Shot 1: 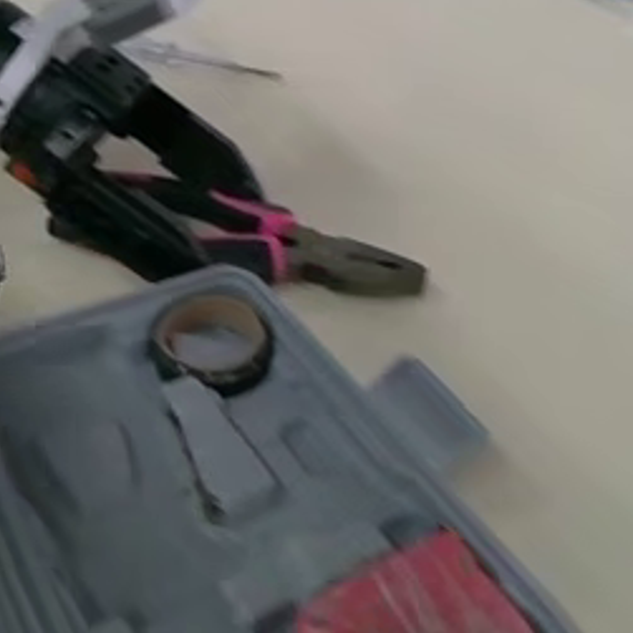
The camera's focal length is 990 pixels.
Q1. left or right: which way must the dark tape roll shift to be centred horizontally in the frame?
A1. right

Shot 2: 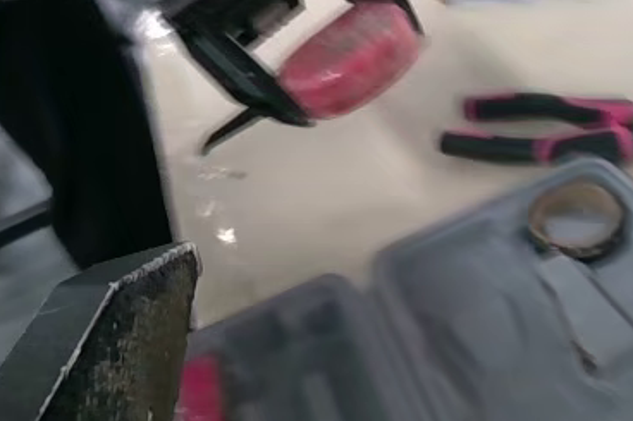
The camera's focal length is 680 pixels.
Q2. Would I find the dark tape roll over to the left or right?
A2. right

